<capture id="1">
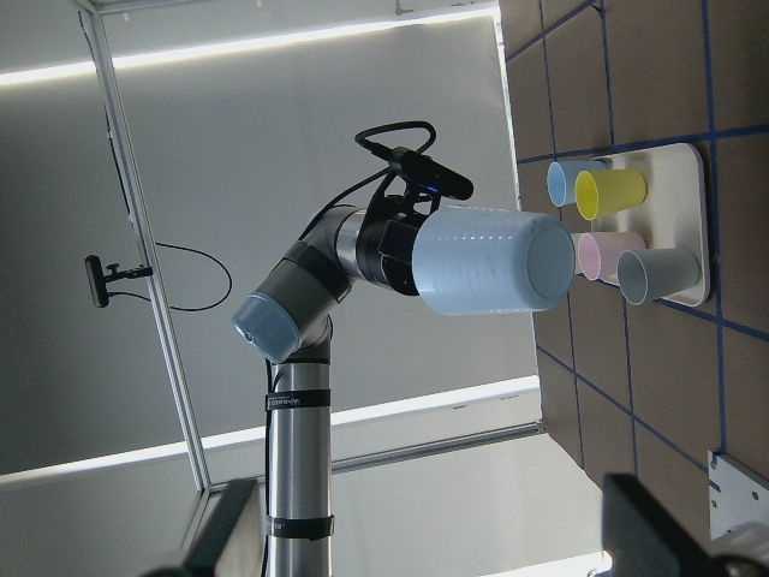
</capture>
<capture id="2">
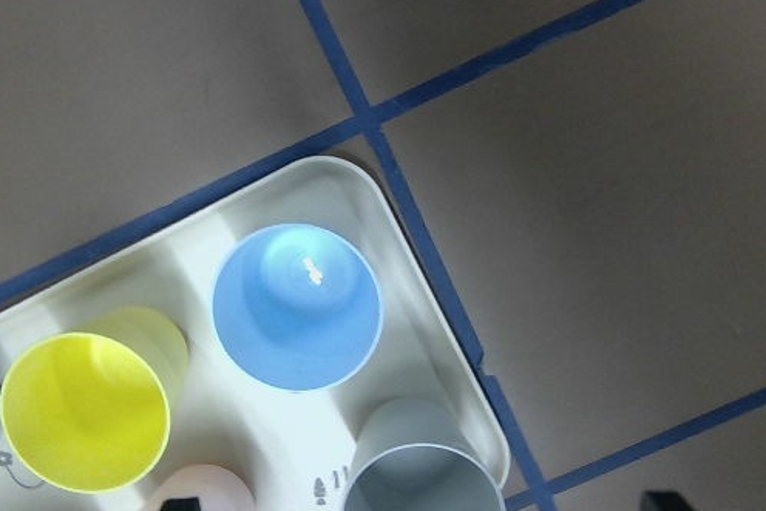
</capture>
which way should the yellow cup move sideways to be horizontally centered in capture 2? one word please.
right

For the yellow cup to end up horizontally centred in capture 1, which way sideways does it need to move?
left

